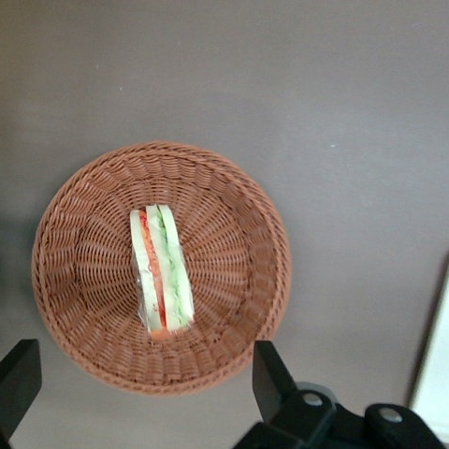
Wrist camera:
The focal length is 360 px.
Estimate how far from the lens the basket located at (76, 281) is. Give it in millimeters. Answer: Maybe 460 millimeters.
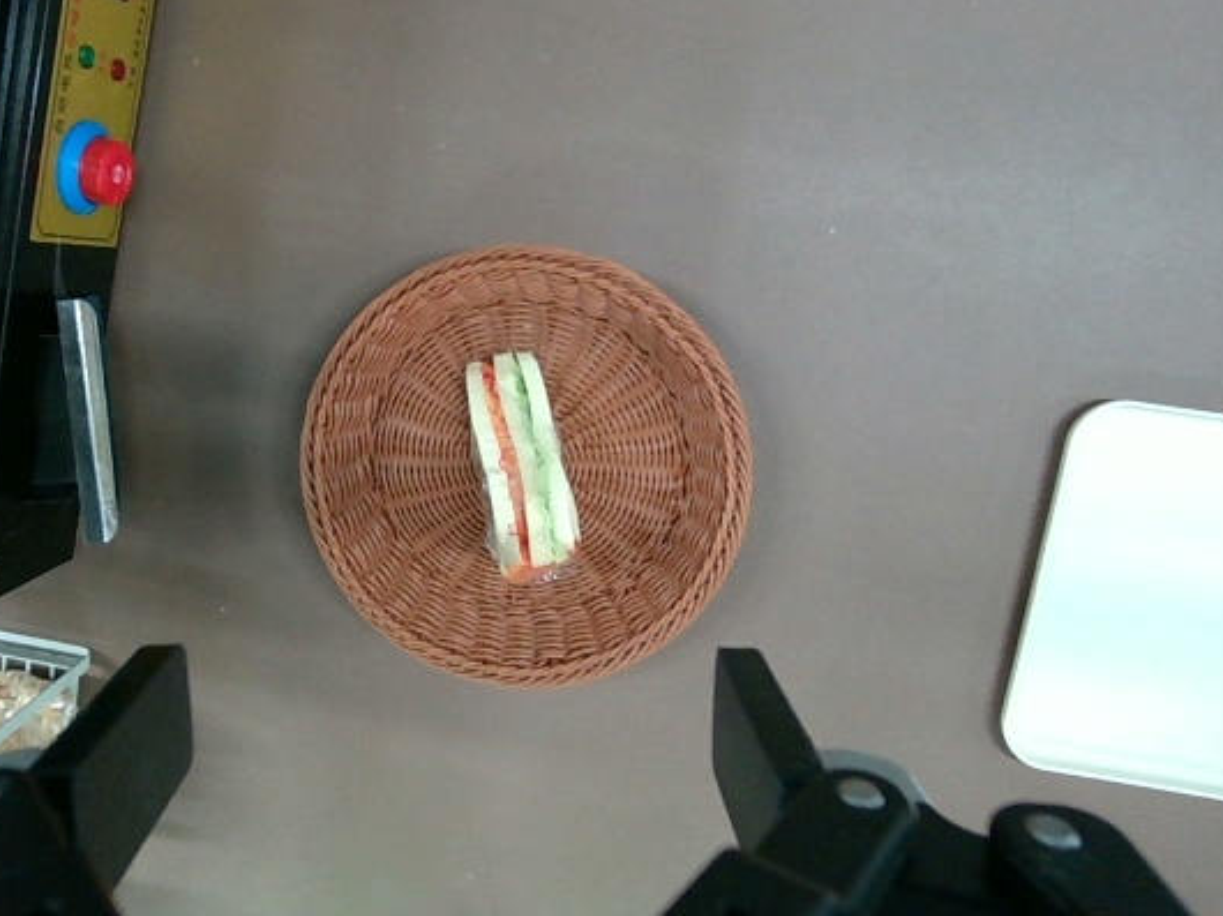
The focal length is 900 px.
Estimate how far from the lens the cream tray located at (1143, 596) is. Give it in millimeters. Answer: Maybe 600 millimeters.
